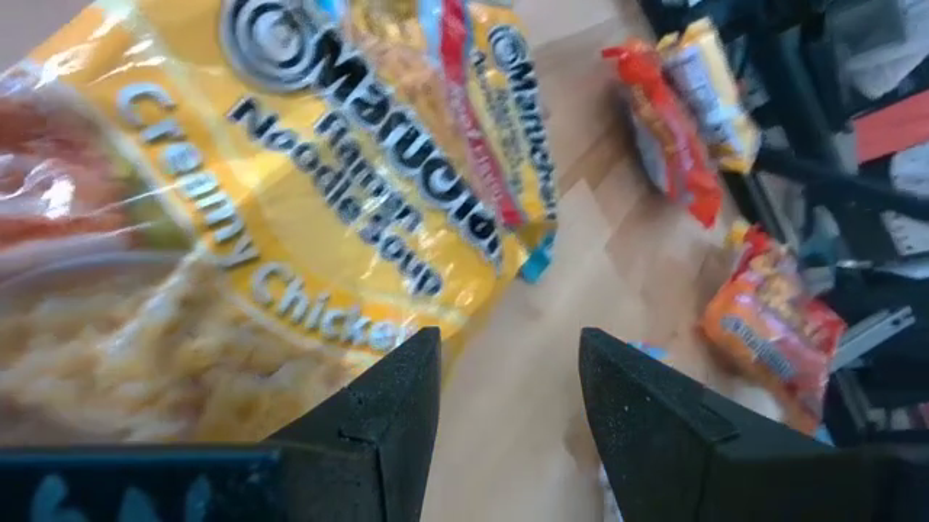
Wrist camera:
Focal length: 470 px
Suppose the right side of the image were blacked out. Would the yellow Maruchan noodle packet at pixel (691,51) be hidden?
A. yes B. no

A

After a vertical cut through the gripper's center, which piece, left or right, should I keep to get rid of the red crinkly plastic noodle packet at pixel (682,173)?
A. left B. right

A

